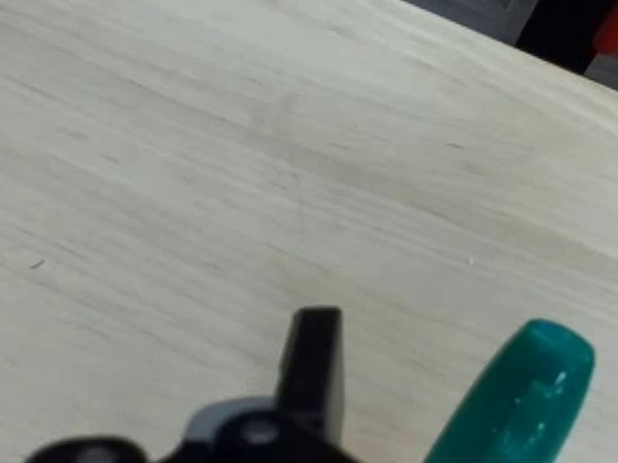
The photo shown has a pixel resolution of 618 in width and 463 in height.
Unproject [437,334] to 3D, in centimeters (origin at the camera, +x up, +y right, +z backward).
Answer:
(-3.2, 4.0, -28.9)

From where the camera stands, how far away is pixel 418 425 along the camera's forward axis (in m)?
0.28

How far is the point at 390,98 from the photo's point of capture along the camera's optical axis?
1.058 feet

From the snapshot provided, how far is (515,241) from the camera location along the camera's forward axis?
0.998ft

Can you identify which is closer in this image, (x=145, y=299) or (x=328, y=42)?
(x=145, y=299)

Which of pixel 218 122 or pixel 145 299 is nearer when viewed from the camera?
pixel 145 299

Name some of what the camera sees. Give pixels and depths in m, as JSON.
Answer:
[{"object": "marker", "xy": [510, 425], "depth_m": 0.161}]

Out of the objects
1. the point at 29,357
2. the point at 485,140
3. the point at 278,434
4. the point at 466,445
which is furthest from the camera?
the point at 485,140

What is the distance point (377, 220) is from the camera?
30.3 cm

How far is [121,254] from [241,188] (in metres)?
0.04

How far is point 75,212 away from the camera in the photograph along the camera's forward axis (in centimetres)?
29.5

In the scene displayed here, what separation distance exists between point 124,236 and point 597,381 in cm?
15.4

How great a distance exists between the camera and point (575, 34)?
0.68 m

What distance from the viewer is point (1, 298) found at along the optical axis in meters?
0.28

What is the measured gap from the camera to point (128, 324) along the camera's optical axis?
0.28 m

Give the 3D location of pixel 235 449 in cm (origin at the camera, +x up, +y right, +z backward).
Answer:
(-2.6, -0.9, -11.2)

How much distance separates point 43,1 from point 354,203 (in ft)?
0.41

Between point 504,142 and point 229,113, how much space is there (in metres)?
0.09
